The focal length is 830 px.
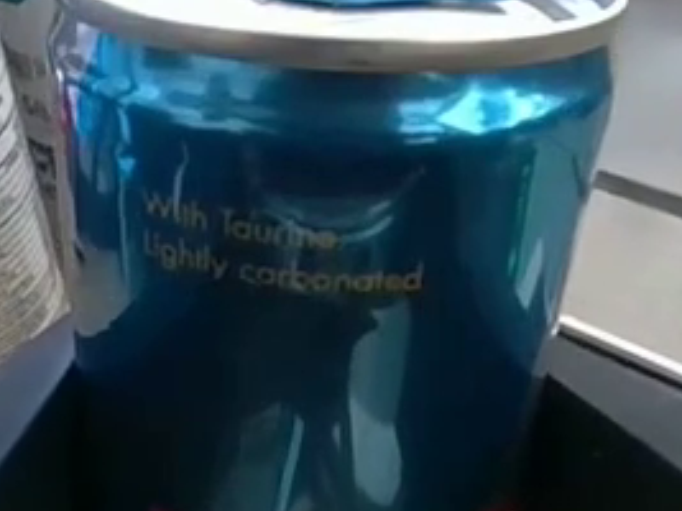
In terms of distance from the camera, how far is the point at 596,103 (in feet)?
0.233

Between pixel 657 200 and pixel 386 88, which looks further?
pixel 657 200

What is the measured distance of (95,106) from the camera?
67mm

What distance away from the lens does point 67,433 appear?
0.080 metres

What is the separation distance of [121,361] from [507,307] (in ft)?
0.115

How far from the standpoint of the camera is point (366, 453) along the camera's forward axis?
7.6 centimetres

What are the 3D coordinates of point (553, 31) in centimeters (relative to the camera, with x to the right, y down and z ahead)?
(1.6, -1.7, 6.5)

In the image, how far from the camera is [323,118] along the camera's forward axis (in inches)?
2.42

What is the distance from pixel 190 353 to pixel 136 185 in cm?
1.6

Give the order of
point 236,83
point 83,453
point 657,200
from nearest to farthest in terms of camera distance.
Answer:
point 236,83 → point 83,453 → point 657,200

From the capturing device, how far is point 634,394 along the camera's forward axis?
87 mm

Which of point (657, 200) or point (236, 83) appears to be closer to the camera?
point (236, 83)

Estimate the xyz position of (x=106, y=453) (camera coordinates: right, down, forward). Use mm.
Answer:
(-24, 20, 83)

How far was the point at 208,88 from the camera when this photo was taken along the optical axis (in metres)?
0.062

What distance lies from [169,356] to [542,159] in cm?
3.6

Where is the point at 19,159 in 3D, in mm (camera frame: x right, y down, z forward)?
(-78, -23, 192)

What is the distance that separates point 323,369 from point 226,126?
0.023 meters

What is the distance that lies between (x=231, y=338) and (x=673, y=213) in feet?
6.213

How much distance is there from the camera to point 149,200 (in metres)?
0.067

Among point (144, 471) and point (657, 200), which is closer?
point (144, 471)

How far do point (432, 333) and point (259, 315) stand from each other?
0.015 metres

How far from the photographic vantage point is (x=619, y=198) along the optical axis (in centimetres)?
185.8

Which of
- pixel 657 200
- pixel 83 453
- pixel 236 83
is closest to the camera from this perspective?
pixel 236 83
